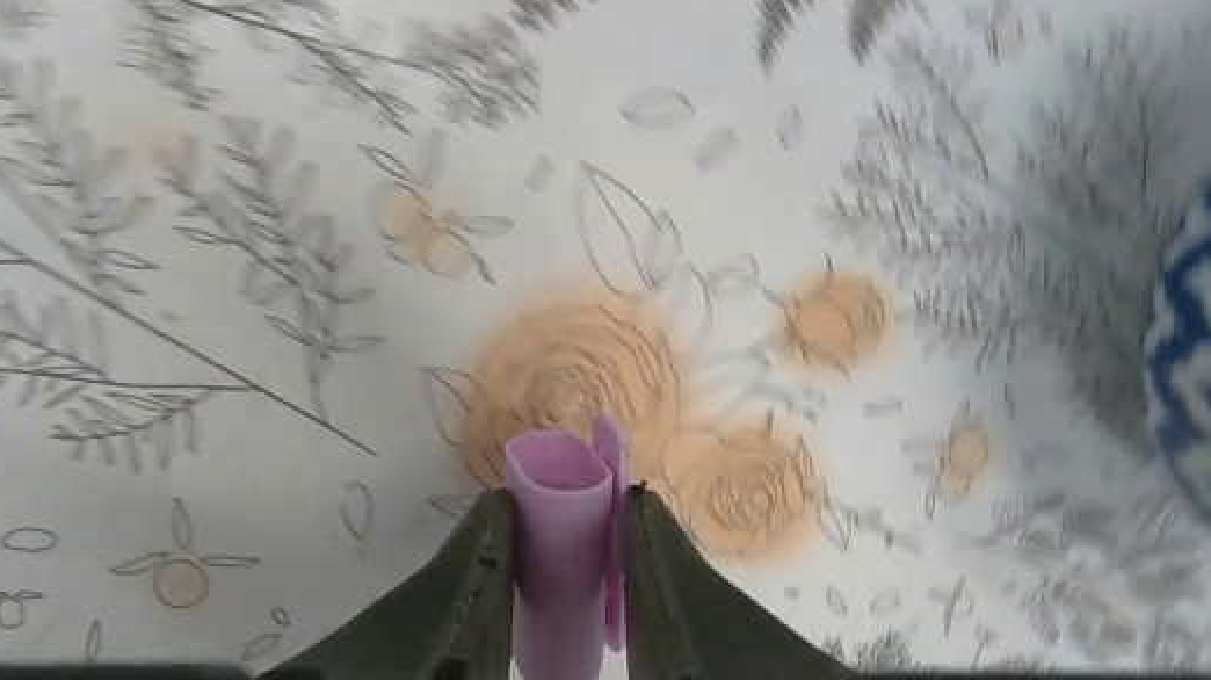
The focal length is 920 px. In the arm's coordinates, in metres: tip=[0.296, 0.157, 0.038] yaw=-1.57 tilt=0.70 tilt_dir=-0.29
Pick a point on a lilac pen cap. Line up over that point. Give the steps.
Lilac pen cap: at (562, 481)
Going straight down, the gripper lands at: (572, 510)
Offset right in the picture ~ -0.002 m
Offset up in the picture ~ 0.006 m
Picture right, in the arm's axes = (cos(yaw), sin(yaw)) = (cos(-1.57), sin(-1.57)) = (0.001, -1.000)
Picture up, in the arm's axes = (-sin(yaw), cos(yaw)) = (1.000, 0.001)
Move = offset right * picture right + offset up * picture up = -0.002 * (0.001, -1.000) + 0.006 * (1.000, 0.001) = (0.006, 0.002) m
Target = tip + move = (0.296, 0.157) + (0.006, 0.002) = (0.302, 0.159) m
Length of the move = sqrt(0.006**2 + 0.002**2) = 0.006 m
Lined up already (within 0.02 m)? 0.006 < 0.02, so yes
